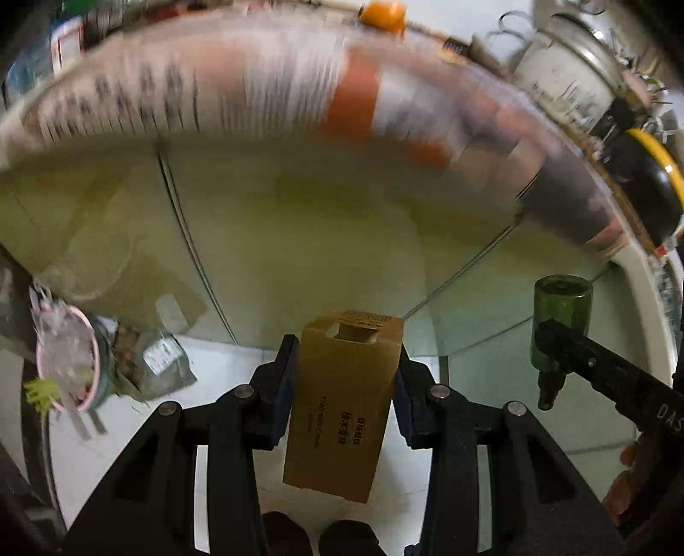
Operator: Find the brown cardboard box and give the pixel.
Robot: <342, 406>
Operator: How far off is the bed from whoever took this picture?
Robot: bed not found
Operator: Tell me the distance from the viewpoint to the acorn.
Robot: no acorn visible
